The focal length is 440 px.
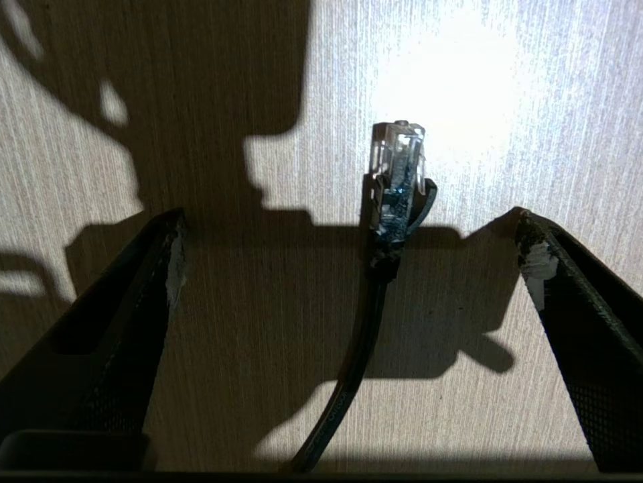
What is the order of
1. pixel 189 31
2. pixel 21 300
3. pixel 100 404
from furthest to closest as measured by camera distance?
pixel 21 300 → pixel 189 31 → pixel 100 404

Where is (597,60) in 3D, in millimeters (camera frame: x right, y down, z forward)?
(67, -44, 107)

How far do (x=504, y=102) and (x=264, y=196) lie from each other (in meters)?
0.07

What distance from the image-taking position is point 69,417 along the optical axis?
6.2 cm

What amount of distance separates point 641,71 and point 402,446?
131mm

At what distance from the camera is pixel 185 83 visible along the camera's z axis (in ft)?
0.35

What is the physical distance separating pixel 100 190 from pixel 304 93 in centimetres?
6.0

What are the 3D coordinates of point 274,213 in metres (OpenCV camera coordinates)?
(-0.013, -0.008, 0.120)

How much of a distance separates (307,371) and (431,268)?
5.1 cm

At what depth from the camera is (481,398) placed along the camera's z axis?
0.473ft

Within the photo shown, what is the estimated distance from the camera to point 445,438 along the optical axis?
0.490 feet

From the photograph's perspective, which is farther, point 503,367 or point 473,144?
point 503,367

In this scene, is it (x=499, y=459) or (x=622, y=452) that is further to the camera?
(x=499, y=459)

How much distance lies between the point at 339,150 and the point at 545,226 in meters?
0.06

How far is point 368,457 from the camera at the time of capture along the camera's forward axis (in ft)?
0.50

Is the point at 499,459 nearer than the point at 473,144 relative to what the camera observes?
No

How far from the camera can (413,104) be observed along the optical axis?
0.11 m

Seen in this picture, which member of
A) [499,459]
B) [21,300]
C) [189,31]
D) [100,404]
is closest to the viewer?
[100,404]

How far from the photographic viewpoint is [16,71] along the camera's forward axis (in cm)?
10.3

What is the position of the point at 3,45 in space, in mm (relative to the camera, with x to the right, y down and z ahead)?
(-74, -46, 101)

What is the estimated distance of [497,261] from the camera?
0.13m

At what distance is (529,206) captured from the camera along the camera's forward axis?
120mm

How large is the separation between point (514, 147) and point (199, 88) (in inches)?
3.19
